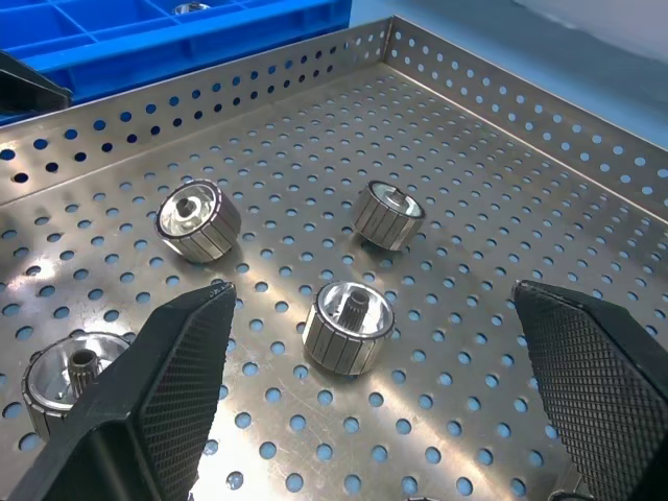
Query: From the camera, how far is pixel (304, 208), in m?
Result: Roughly 0.256 metres
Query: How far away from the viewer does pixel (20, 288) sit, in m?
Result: Roughly 0.195 metres
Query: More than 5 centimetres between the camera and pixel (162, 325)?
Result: Yes
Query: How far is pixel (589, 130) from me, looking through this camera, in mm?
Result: Roughly 303 millimetres
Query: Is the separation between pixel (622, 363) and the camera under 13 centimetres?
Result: Yes
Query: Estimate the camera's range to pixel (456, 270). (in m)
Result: Roughly 0.239 metres
